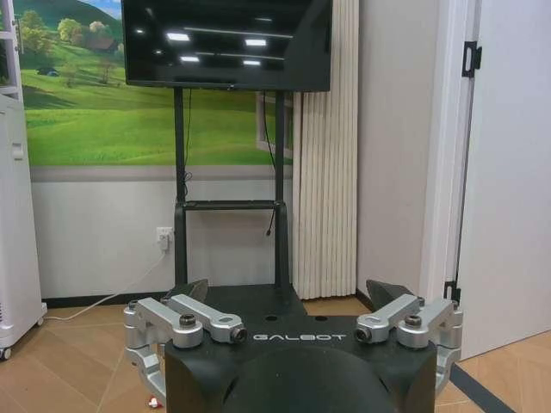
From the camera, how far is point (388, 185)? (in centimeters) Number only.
162.0
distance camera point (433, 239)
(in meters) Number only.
1.319
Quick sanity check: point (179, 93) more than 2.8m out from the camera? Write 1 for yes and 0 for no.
0
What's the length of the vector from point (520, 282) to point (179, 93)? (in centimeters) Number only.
177.6
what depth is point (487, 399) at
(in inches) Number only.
44.9
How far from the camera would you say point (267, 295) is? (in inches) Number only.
71.5
